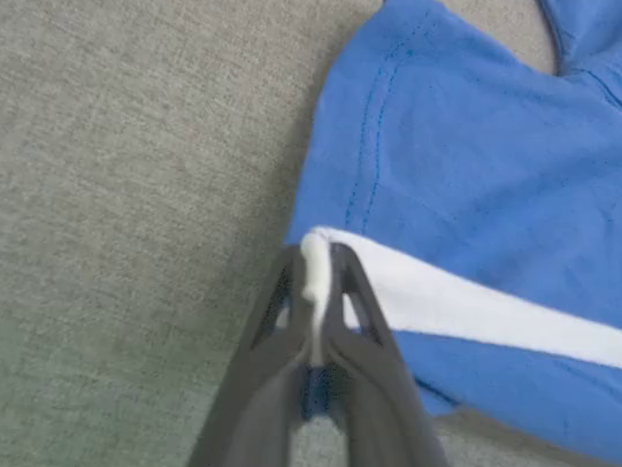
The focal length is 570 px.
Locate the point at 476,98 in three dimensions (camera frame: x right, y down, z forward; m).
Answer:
(0.055, -0.045, 0.186)

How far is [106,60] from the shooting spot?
12.7cm

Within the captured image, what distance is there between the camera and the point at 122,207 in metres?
0.12

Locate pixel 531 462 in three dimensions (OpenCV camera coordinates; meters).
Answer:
(0.070, 0.072, 0.179)

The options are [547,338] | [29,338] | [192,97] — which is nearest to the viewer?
[29,338]

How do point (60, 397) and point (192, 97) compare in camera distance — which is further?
point (192, 97)

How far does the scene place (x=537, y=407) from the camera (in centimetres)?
16.1

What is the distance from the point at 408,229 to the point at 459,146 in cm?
3.8

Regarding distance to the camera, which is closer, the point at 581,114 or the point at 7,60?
the point at 7,60

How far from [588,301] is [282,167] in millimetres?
122

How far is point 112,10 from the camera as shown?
0.13 m

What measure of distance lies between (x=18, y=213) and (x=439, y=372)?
0.345 ft

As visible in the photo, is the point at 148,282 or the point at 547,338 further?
the point at 547,338

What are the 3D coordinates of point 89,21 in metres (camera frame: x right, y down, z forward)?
(-0.051, -0.049, 0.126)

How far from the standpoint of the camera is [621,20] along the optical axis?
0.26 m

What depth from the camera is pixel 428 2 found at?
0.17 m

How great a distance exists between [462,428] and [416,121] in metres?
0.09

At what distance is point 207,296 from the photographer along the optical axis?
0.13 meters

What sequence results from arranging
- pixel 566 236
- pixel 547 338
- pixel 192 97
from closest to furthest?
pixel 192 97 < pixel 547 338 < pixel 566 236

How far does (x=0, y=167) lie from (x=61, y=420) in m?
0.05

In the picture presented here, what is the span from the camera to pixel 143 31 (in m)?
0.13

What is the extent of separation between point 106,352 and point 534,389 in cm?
11.6

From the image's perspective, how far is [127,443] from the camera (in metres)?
0.12
